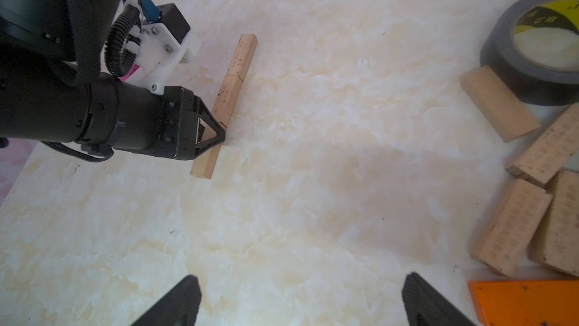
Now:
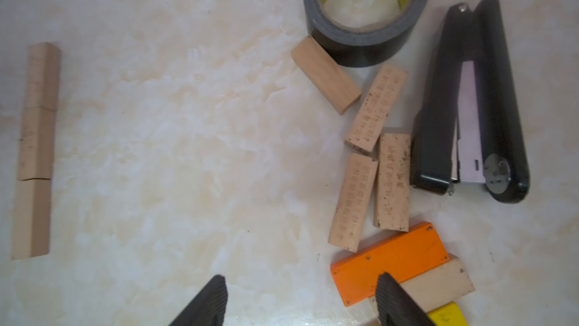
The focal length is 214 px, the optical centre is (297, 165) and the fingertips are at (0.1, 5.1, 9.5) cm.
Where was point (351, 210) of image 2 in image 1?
[511, 233]
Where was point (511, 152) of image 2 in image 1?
out of view
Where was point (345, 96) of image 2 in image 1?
[520, 125]
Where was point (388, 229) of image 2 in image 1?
[555, 267]
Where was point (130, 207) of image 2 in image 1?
[281, 165]
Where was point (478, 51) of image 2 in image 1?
out of view
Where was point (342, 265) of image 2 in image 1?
[488, 283]
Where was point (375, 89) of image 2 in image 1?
[559, 126]
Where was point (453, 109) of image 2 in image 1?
out of view
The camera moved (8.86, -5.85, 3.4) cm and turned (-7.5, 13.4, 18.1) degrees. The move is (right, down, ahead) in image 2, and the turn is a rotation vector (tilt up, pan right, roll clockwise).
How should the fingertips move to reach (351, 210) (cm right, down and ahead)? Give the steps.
In image 1: (511, 233)
Lens distortion: small
With the camera's turn undone = (511, 233) rotated by (7.5, -13.4, -18.1) degrees = (432, 145)
Shift in x = 432 - 351 = 81 px
Pixels from centre = 432 - 297 = 135 px
Depth = (focal length * move right - pixels from centre * move ahead) / shift = (214 * 8.86 - 135 * 3.4) / 81 = (1896.04 - 459) / 81 = 1437.04 / 81 = 17.7 cm
Right of the camera ≈ 4.5 cm
Down from the camera ≈ 3.5 cm
Offset = (right, down, depth) - fingertips = (4.5, 3.5, 17.7) - (0.1, 5.1, 9.5) = (4.4, -1.6, 8.2) cm
Between the fingers? no
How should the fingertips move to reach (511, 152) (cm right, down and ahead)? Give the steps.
In image 1: out of view, so can't triangulate
Depth by eye ≈ 15.1 cm
Right of the camera ≈ 15.2 cm
Down from the camera ≈ -0.8 cm
Offset = (right, down, depth) - fingertips = (15.2, -0.8, 15.1) - (0.1, 5.1, 9.5) = (15.1, -5.9, 5.6) cm
Between the fingers? no
